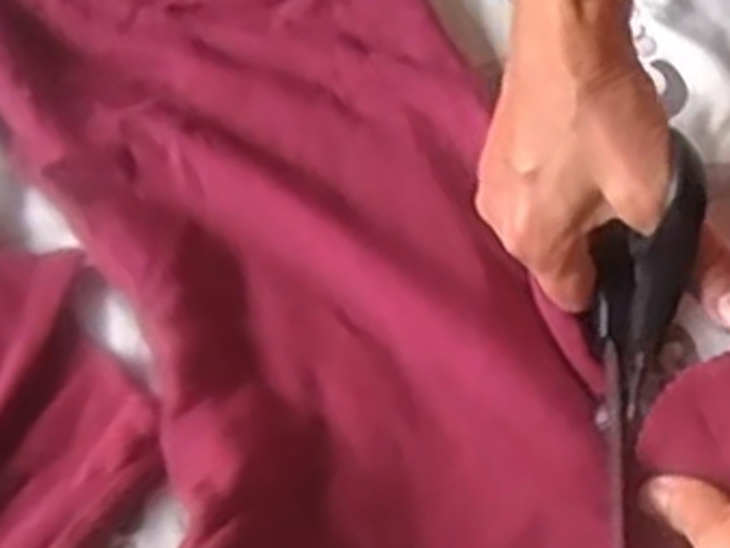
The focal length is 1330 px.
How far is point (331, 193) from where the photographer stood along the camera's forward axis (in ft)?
1.960

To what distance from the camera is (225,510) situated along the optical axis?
0.483 metres

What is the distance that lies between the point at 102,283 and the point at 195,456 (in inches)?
4.40

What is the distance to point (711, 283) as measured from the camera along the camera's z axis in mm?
483

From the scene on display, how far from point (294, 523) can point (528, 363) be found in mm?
117

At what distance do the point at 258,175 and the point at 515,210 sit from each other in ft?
0.485

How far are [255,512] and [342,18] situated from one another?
0.259 m

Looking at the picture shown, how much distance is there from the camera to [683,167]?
46.6 cm

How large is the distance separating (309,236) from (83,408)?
11.7cm

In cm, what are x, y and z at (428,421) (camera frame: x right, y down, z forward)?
(2.5, 5.8, 52.6)

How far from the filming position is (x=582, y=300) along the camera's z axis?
0.526 metres

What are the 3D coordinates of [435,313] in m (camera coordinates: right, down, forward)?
(0.030, 0.017, 0.558)

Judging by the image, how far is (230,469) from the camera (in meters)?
0.501

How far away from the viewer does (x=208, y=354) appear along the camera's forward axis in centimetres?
54.6

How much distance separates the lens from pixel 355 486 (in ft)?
1.657

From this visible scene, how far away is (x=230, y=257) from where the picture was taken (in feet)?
1.898

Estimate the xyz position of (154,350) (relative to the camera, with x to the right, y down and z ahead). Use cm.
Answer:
(-8.3, 3.1, 54.9)

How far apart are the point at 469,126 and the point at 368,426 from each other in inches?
6.05
